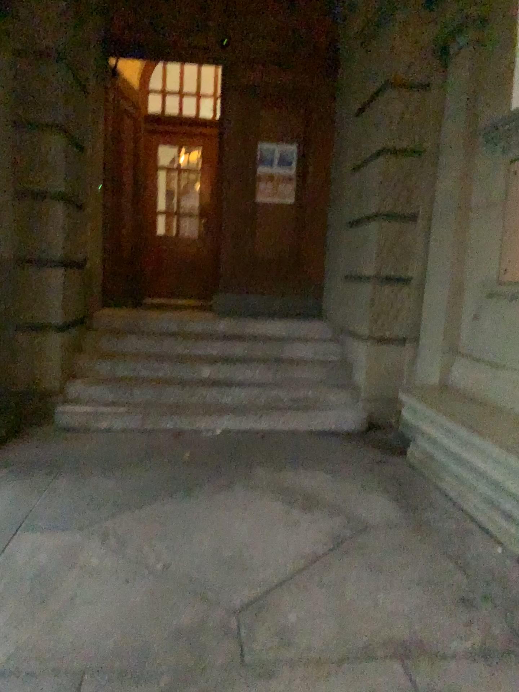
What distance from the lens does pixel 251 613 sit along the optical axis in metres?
2.03

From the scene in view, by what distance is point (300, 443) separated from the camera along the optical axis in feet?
13.5

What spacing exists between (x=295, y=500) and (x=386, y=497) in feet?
1.71

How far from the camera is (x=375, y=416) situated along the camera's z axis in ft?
15.7

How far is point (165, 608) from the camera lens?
6.71ft

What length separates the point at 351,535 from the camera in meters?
2.68

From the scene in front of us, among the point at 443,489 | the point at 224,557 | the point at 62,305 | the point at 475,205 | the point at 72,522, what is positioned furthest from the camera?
the point at 62,305

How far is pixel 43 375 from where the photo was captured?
4516mm

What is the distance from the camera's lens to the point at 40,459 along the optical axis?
11.6ft

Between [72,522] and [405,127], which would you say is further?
[405,127]

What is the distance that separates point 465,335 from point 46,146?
11.1 feet

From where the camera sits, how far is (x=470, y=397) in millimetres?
3611

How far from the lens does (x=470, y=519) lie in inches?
113

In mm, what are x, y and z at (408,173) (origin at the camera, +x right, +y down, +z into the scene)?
(1213, -1340, 4637)

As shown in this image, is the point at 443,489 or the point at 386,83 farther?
the point at 386,83

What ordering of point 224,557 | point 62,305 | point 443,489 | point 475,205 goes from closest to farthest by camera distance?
point 224,557
point 443,489
point 475,205
point 62,305

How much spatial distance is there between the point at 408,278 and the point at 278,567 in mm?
2996

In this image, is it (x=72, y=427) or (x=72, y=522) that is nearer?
(x=72, y=522)

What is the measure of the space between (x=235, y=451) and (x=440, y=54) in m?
3.43

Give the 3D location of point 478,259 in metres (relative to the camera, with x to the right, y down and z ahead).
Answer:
(1.54, -0.55, 4.00)

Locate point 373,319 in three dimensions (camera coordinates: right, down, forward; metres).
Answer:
(0.97, -0.16, 4.83)

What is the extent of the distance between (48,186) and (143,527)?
2841 mm

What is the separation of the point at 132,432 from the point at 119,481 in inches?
36.5
